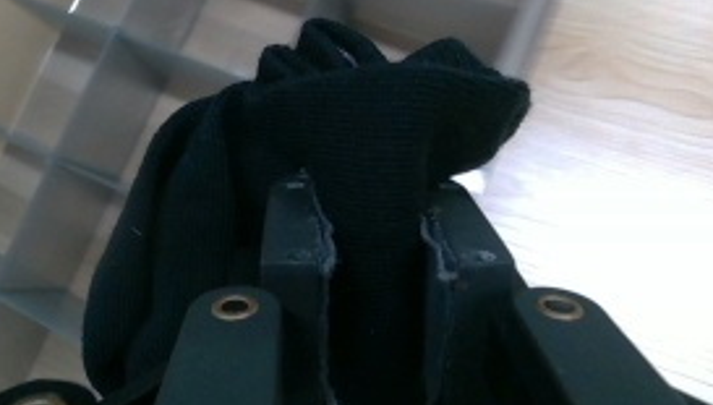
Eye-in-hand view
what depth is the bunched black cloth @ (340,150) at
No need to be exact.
9 centimeters

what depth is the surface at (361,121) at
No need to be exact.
9 centimeters

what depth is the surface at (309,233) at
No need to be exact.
8 centimeters

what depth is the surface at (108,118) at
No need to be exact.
24 centimeters

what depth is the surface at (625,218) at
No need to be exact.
23 centimeters

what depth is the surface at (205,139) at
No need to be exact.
10 centimeters

